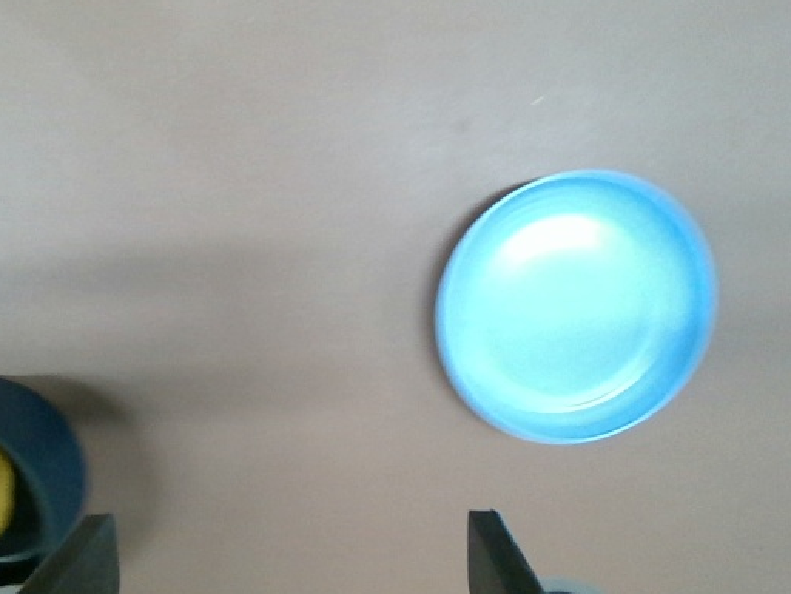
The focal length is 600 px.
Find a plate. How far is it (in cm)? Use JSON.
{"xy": [577, 301], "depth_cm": 44.0}
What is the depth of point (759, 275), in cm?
44.8
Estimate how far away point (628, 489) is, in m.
0.475
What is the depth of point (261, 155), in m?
0.425
